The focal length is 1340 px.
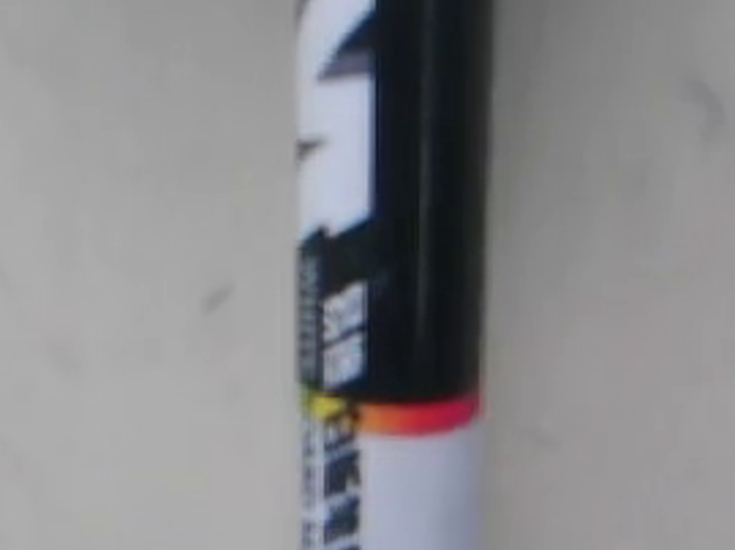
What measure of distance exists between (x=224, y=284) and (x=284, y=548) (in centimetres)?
3.1

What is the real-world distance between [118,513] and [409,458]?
0.210 ft

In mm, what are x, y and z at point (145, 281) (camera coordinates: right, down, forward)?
(-23, 1, 138)

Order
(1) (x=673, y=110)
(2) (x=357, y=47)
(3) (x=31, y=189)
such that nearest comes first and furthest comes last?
1. (2) (x=357, y=47)
2. (1) (x=673, y=110)
3. (3) (x=31, y=189)

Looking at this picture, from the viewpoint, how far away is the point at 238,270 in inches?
5.30

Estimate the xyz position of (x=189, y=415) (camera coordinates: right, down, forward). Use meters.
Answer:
(-0.019, 0.015, 0.142)

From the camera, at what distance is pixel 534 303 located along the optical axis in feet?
0.416

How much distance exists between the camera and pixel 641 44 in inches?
4.57

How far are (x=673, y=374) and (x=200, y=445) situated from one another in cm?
5.1

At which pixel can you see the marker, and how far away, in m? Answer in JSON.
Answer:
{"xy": [390, 317], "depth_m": 0.093}

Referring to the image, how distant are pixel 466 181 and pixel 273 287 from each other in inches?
1.79

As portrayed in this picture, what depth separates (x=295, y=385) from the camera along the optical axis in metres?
0.137

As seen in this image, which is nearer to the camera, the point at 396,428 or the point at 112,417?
the point at 396,428

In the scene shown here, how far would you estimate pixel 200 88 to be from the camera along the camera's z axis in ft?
0.423

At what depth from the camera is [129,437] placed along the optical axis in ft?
0.477

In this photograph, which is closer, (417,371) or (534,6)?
(417,371)

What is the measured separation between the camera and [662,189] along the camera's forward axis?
120 mm

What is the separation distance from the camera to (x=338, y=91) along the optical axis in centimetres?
9.1
